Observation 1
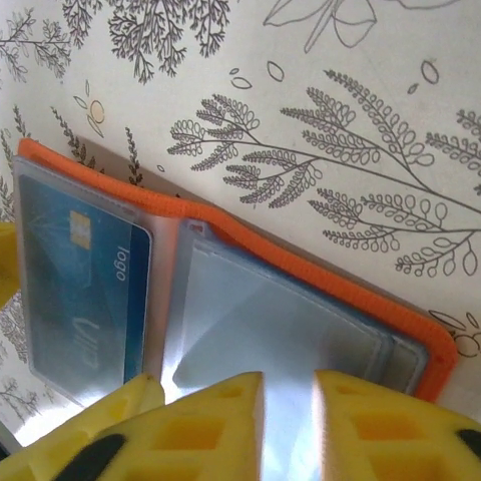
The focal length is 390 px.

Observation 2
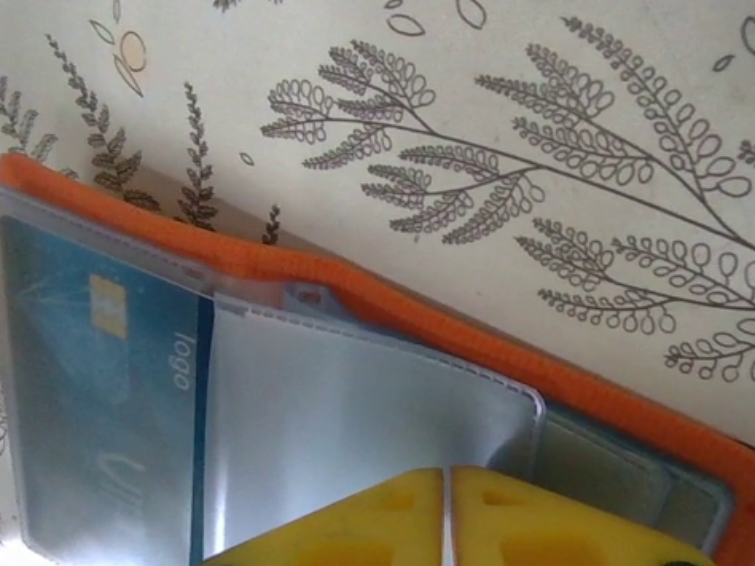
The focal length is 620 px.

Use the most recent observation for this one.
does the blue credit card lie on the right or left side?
Left.

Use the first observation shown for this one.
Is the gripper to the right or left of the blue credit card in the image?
Right.

